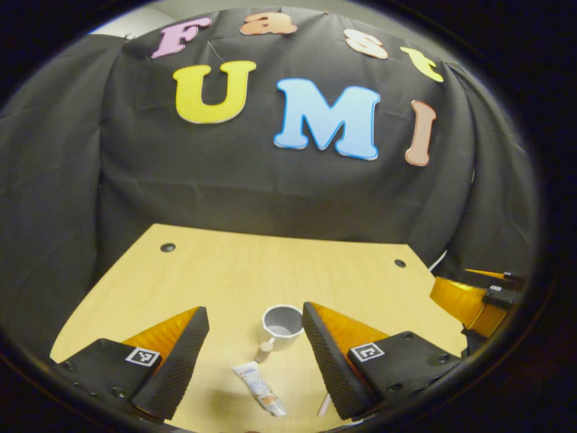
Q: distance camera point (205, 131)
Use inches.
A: 23.0 inches
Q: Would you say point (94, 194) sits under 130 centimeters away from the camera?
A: Yes
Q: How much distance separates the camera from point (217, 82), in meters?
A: 0.501 meters
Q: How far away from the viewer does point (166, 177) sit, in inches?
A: 25.8 inches
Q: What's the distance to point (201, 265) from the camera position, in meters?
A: 0.528 meters
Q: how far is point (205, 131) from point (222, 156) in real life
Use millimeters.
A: 126 millimeters
